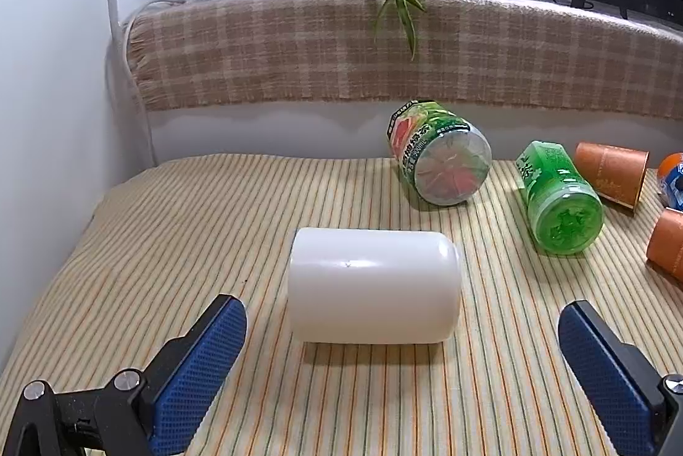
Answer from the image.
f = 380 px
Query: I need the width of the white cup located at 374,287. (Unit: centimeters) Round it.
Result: 10
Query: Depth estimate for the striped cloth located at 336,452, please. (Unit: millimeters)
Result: 170
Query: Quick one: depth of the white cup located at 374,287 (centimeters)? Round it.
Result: 20
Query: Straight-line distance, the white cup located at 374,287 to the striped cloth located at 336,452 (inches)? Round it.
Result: 4
